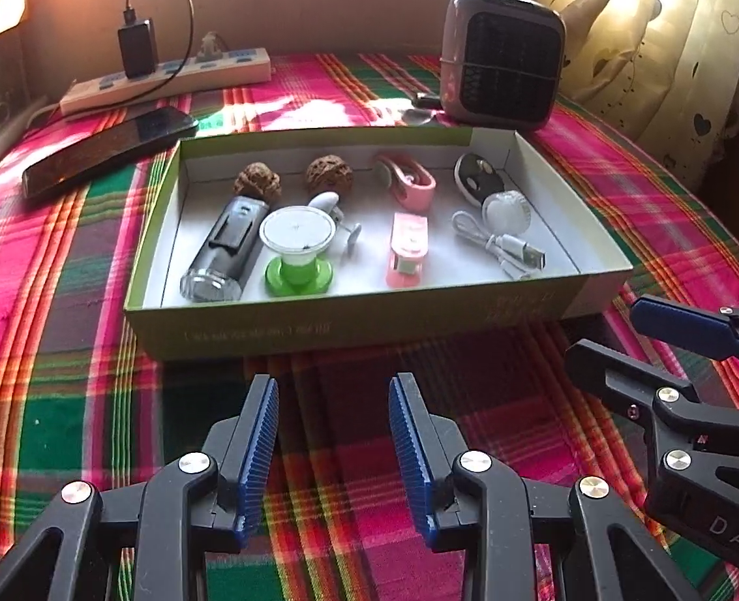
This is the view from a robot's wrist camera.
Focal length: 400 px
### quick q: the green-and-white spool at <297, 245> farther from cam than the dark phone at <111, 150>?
no

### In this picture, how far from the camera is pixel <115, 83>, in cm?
~34.1 centimetres

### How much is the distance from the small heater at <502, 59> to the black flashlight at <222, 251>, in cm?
~29.3 centimetres

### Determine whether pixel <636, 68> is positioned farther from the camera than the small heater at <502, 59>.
yes

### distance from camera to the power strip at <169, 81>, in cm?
~35.3 centimetres

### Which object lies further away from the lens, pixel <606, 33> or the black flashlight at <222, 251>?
pixel <606, 33>

